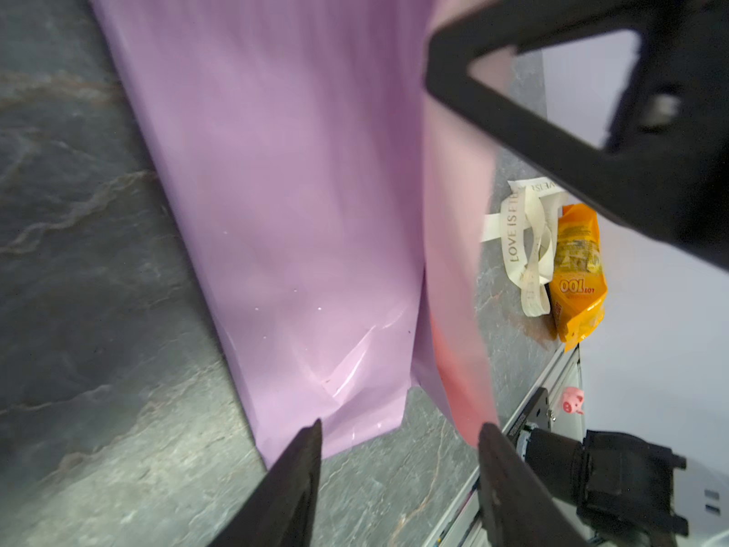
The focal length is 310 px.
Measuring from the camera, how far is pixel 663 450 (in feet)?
0.847

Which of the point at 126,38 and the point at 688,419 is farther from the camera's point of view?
the point at 688,419

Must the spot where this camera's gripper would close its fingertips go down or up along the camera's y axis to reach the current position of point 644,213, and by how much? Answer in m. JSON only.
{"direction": "up", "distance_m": 0.062}

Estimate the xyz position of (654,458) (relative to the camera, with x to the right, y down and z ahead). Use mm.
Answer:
(266, 158, 259)

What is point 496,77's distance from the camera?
0.284 ft

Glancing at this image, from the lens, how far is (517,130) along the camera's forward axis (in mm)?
79

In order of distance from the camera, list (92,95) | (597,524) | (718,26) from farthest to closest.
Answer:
(597,524)
(92,95)
(718,26)

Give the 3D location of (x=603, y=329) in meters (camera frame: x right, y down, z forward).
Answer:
(0.440, 0.096, 0.528)

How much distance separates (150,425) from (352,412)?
98 mm

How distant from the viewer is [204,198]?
133 mm

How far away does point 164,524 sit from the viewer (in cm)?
13.2

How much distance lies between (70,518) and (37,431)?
0.031 meters

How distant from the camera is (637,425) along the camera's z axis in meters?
0.524

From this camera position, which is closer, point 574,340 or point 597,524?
point 597,524

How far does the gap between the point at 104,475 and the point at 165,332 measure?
4.9cm

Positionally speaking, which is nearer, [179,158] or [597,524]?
[179,158]

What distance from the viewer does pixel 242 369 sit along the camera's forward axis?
15.0cm

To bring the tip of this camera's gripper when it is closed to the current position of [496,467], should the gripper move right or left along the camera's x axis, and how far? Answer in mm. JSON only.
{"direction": "right", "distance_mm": 25}

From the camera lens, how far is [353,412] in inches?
7.35

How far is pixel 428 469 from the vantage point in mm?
246

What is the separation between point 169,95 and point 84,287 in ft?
0.238

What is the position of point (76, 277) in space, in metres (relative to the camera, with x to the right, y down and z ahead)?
(-0.099, 0.001, 0.116)

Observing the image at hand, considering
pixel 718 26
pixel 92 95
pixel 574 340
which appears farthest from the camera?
pixel 574 340

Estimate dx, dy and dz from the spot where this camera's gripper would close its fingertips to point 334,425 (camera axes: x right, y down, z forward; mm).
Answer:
(-24, 31, 84)

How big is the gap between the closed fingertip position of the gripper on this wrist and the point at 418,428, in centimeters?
16.0

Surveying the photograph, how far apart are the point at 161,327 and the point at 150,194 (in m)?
0.049

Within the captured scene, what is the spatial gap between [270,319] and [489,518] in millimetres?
114
